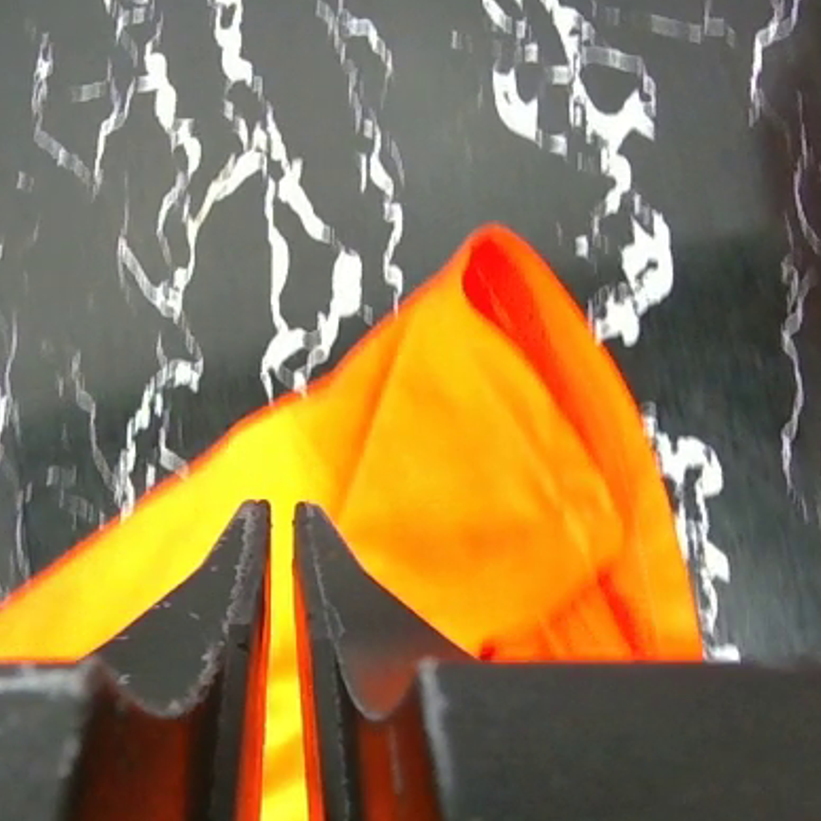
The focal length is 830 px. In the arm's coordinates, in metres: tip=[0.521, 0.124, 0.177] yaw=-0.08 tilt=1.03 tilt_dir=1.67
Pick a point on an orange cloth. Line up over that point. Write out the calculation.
Orange cloth: pixel (475, 449)
Spot straight below the gripper: (404, 523)
Error right in the picture ≈ 0.024 m
Error up in the picture ≈ 0.024 m
Picture right, in the arm's axes = (cos(yaw), sin(yaw)) = (cos(-0.08), sin(-0.08)) = (0.997, -0.080)
Picture up, in the arm's axes = (-sin(yaw), cos(yaw)) = (0.080, 0.997)
Move = error right × picture right + error up × picture up = 0.024 × (0.997, -0.080) + 0.024 × (0.080, 0.997) = (0.026, 0.022) m
Goal = tip + move = (0.521, 0.124) + (0.026, 0.022) = (0.547, 0.146) m
Distance to move = √(0.026² + 0.022²) = 0.034 m
Lined up before the move (within 0.02 m)? 0.034 ≥ 0.02, so no
